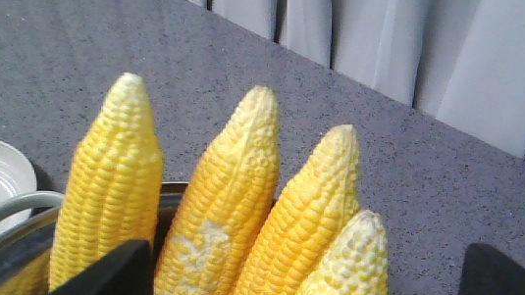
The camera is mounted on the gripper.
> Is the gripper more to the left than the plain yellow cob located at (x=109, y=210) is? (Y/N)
N
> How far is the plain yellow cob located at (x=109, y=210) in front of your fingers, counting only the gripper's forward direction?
Around 9.3 cm
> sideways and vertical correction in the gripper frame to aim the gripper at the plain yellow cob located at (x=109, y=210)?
8.8 cm to the left / 2.9 cm down
